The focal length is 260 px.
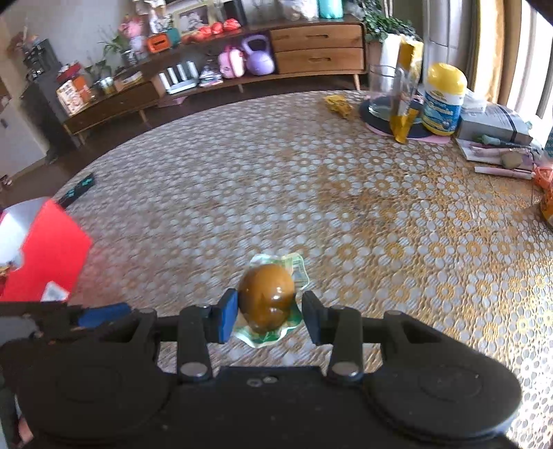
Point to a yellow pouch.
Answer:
[406, 93]

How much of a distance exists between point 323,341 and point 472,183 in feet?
1.02

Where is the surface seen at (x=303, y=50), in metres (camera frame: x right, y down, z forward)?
(0.178, -1.023, 1.146)

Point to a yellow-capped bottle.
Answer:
[443,100]

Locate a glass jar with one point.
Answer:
(382,89)

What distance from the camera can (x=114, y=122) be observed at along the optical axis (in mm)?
1929

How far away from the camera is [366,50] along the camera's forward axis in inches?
42.09

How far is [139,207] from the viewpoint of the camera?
0.35 metres

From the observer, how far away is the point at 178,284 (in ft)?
0.86

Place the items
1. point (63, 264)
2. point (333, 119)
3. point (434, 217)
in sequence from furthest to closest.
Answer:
point (333, 119)
point (63, 264)
point (434, 217)

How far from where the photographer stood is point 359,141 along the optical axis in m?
0.34

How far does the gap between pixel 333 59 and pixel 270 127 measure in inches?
45.77

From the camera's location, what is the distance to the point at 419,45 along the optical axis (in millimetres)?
217

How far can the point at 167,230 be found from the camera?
312 mm

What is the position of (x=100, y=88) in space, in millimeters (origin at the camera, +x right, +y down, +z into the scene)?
(-1431, -1238, 1541)

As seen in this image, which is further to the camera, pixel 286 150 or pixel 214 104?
pixel 214 104

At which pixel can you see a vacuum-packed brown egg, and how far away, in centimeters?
(266, 296), 13.9 centimeters

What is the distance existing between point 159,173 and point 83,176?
272mm

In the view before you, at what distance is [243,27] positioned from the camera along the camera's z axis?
48.04 inches

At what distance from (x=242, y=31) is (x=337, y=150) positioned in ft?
4.37

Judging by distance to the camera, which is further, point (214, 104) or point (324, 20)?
point (214, 104)

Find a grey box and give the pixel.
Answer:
(494,124)
